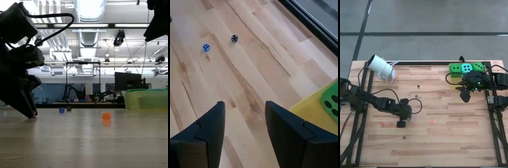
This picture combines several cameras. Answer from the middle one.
Q: How much does the wrist need to advance for the fingertips to be even with the blue die @ (x=206, y=47) (cm)? A rough figure will do. Answer in JSON.
A: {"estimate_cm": 31}
Q: How far left or right should I steer the arm to line up with the blue die @ (x=206, y=47) (cm)? A rough figure will do. Answer in JSON. Positive means left.
A: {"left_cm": 8}
